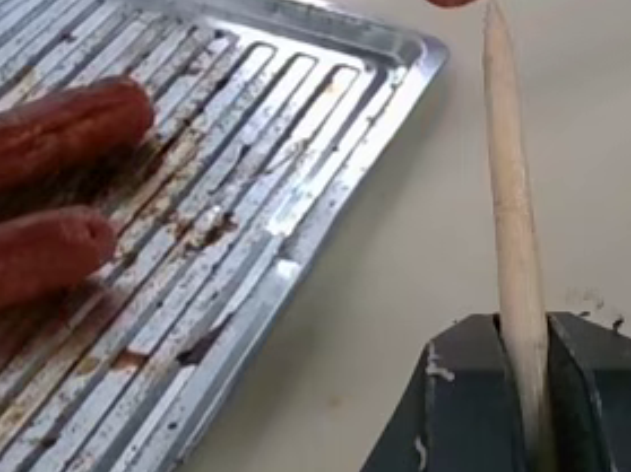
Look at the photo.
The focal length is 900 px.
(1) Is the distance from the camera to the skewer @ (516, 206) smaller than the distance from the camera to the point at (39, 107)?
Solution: yes
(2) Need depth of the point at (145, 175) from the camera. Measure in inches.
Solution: 9.0 in
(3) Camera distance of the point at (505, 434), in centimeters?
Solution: 6.8 cm
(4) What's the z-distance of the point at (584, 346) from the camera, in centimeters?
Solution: 8.0 cm
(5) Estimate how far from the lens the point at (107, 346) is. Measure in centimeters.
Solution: 18.8 cm
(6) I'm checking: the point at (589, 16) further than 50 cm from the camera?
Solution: no
